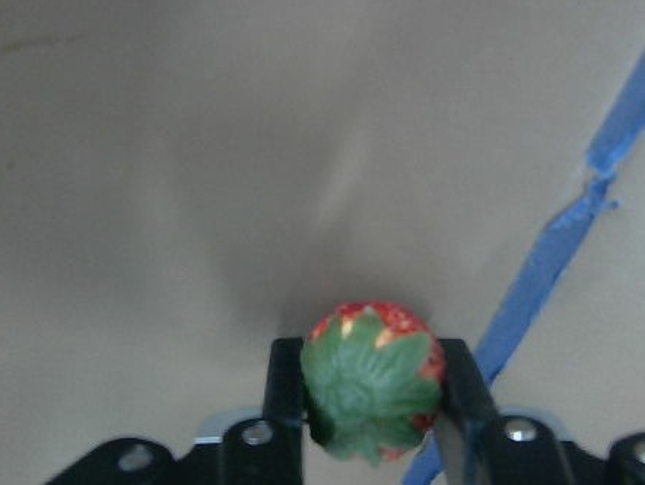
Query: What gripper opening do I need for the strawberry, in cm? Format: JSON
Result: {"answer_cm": 2.6}
